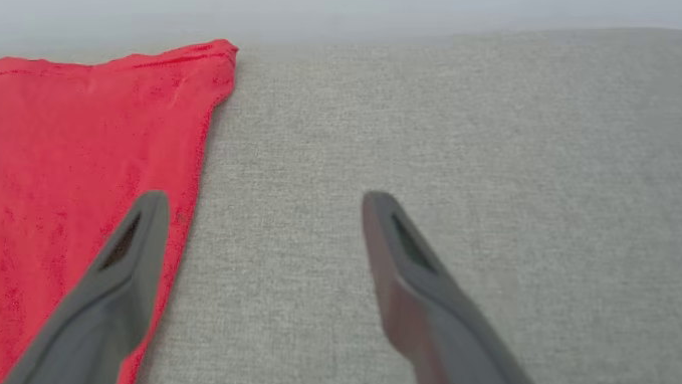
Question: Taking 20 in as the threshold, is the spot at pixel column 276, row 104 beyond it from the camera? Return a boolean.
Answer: false

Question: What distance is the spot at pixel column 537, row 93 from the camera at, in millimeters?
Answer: 322 mm or so.

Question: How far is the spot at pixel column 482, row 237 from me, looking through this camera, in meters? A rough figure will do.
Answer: 0.25 m from the camera.

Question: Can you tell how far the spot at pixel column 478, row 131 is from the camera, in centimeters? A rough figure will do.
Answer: 30 cm or so.

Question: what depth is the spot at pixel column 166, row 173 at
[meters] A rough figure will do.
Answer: I'd estimate 0.26 m.

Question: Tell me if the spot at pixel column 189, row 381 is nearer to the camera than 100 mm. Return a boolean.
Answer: false

